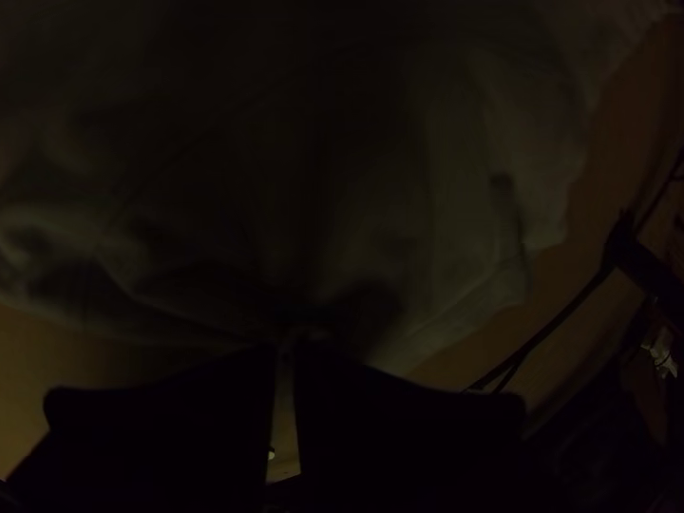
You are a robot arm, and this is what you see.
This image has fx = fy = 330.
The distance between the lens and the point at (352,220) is 9.2 cm.
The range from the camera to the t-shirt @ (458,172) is 9.5 cm.
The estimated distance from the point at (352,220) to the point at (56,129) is 8.2 cm.
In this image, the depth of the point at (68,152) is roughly 5.5 cm.
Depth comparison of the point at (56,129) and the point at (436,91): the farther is the point at (436,91).
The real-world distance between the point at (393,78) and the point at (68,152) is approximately 8.2 cm.
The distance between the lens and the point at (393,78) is 7.4 cm.
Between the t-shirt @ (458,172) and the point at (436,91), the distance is 2.6 cm.
